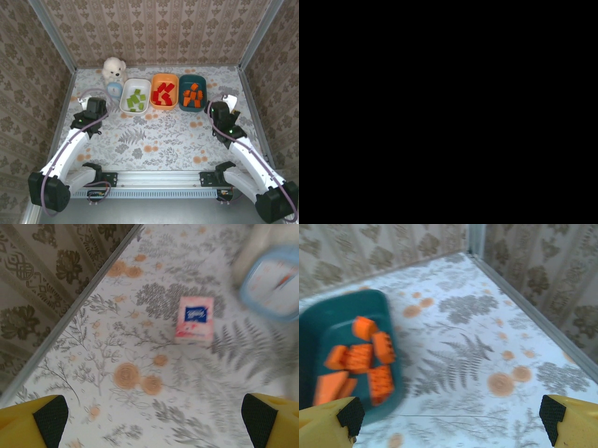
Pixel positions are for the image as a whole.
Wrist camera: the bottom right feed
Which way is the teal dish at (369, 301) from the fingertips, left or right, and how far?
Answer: 15.7 cm left
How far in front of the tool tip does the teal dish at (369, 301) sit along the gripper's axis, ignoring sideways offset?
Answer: about 28.6 cm
